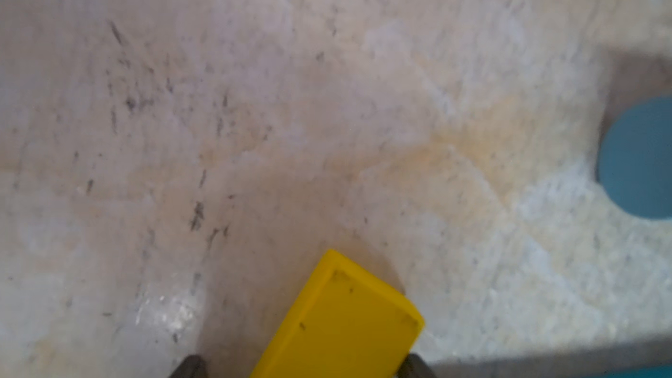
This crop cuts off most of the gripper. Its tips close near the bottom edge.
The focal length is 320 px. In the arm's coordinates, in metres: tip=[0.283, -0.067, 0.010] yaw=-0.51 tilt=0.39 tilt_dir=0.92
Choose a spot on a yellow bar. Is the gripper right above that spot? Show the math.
Yellow bar: at (337, 332)
Spot straight below the gripper: (300, 371)
Gap right in the picture: about 0.010 m
Gap up in the picture: about 0.016 m
Picture right, in the arm's axes = (cos(yaw), sin(yaw)) = (cos(-0.51), sin(-0.51)) = (0.873, -0.488)
Picture up, in the arm's axes = (-sin(yaw), cos(yaw)) = (0.488, 0.873)
Move = gap right * picture right + gap up * picture up = 0.010 * (0.873, -0.488) + 0.016 * (0.488, 0.873) = (0.017, 0.009) m
Goal = tip + move = (0.283, -0.067) + (0.017, 0.009) = (0.300, -0.058) m
Length of the move = sqrt(0.017^2 + 0.009^2) = 0.019 m
Lined up (within 0.02 m)? 0.019 < 0.02, so yes
